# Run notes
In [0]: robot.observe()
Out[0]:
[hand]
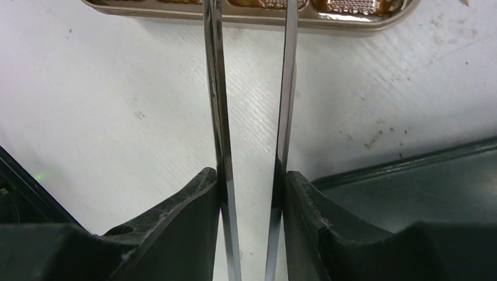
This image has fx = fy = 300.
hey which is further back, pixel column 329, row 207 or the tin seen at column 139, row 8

the tin seen at column 139, row 8

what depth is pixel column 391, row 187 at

8.0 inches

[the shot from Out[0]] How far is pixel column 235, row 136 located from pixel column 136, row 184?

4.1 inches

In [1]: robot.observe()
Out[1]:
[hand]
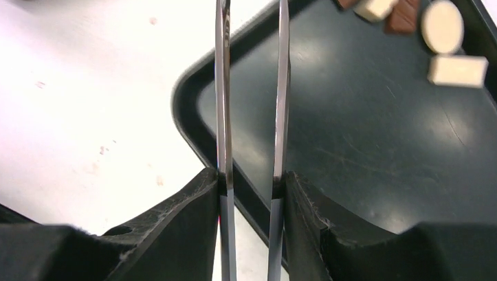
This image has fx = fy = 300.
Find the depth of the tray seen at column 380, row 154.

10.2 inches

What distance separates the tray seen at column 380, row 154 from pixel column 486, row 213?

4.4 inches

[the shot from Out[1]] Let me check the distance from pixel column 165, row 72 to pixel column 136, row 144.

2.9 inches

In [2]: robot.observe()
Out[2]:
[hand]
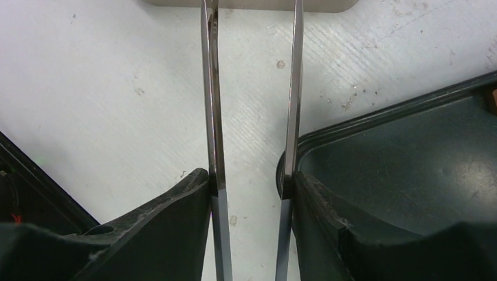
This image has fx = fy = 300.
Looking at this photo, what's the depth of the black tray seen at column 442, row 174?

9.0 inches

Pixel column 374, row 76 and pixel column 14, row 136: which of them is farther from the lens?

pixel column 14, row 136

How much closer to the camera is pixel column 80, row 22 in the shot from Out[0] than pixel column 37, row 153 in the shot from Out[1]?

2.4 inches

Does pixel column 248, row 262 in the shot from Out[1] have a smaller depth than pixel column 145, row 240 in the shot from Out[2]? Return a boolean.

false

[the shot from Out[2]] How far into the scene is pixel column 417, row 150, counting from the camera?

9.0 inches

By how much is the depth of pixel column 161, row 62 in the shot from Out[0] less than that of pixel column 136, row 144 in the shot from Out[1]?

2.2 inches

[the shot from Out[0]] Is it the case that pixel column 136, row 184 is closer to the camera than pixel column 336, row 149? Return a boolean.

false

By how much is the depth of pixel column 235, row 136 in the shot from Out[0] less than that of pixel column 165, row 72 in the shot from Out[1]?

1.6 inches

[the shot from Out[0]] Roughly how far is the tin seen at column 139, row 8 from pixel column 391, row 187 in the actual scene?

7.7 inches

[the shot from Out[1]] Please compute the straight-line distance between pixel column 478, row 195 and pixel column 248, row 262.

8.6 inches

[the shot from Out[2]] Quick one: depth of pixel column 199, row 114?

10.3 inches

